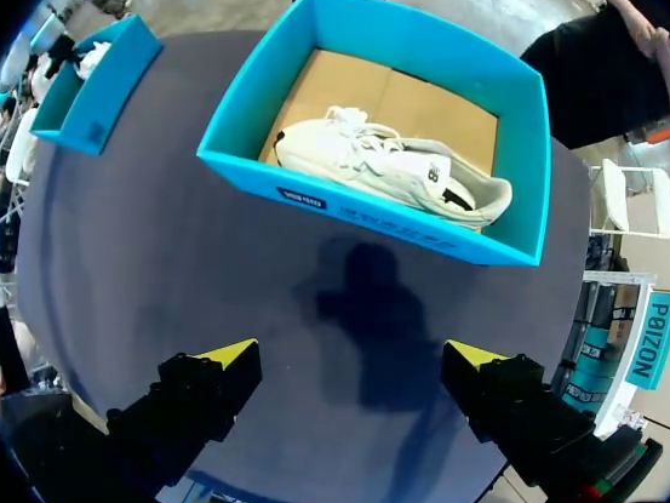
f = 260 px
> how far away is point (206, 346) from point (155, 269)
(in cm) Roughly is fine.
15 cm
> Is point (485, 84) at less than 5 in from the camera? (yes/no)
No
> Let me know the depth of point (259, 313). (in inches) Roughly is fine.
14 in
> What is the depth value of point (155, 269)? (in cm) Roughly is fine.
34 cm
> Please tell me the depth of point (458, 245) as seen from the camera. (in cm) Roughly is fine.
25 cm
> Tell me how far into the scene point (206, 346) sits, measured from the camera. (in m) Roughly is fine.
0.34 m
